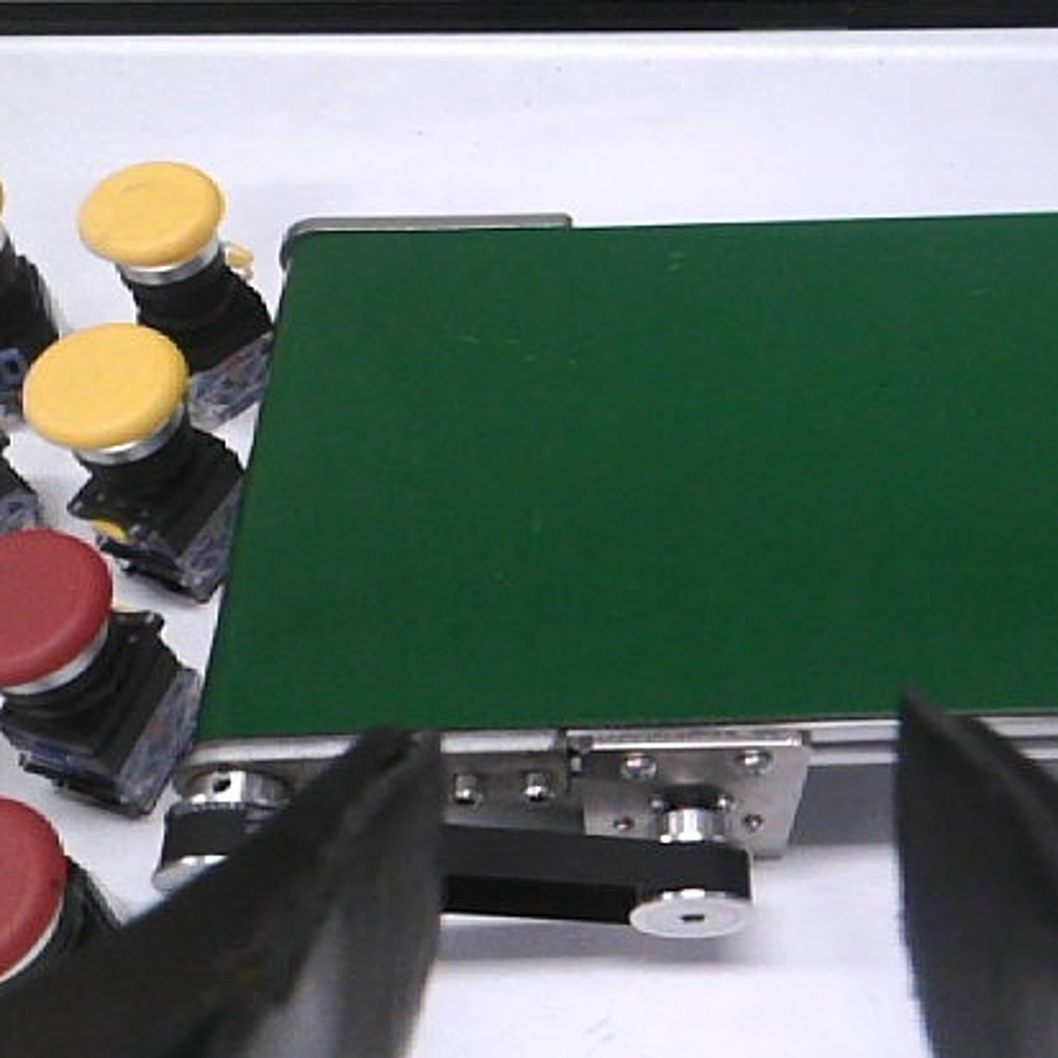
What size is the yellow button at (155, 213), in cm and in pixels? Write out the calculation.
Real span ≈ 3.7 cm
Endpoints: (80, 213), (221, 213)
Apparent span = 221 - 80 = 141 px
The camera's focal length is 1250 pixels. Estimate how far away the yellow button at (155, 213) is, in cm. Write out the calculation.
Distance from the camera = focal length * real span / apparent span = 1250 * 3.7 / 141 = 32.8 cm
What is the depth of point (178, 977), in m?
0.075
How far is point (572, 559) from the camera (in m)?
0.287
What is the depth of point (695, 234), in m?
0.345
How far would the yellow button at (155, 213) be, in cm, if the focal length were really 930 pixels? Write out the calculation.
Distance from the camera = focal length * real span / apparent span = 930 * 3.7 / 141 = 24.4 cm
